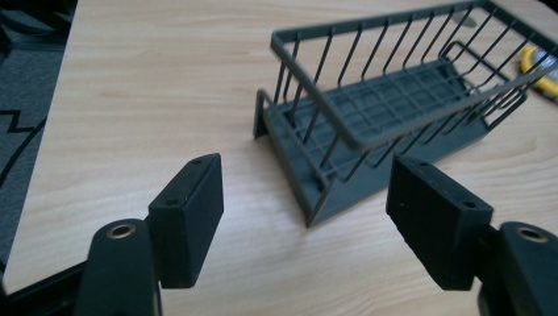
What is the true 3D distance from the basket at 396,99 to the spot at pixel 36,41?
Options: 138 inches | 86 inches | 54 inches | 34 inches
54 inches
What is the true 3D distance from the spot at pixel 120,198 to the spot at pixel 380,252?
Options: 8 inches | 4 inches
8 inches
What is the true 3D distance from the spot at pixel 295,29 to the spot at pixel 267,174?
Options: 4 inches | 3 inches | 1 inch
4 inches
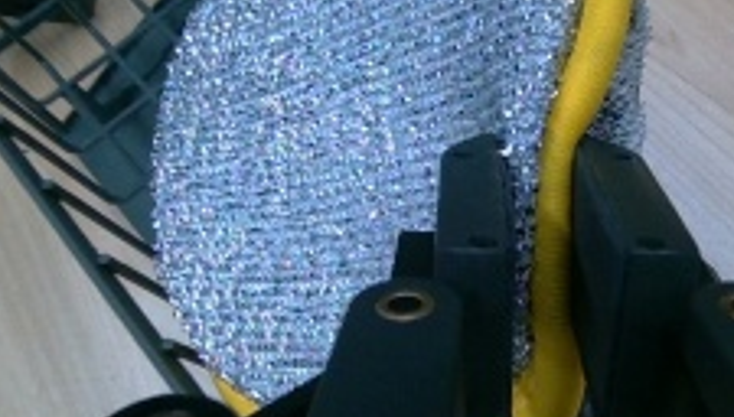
What is the true 3D distance from the spot at pixel 585,190 to the spot at pixel 722,167?
Options: 5 inches | 10 inches | 7 inches | 3 inches
7 inches
What is the true 3D distance from the spot at pixel 442,320 to the spot at pixel 608,203, in inches? Roughly is fine.
1 inch.
What is the true 3D distance from the spot at pixel 76,317 to the spot at pixel 490,73?
Options: 9 inches | 19 inches | 4 inches
9 inches
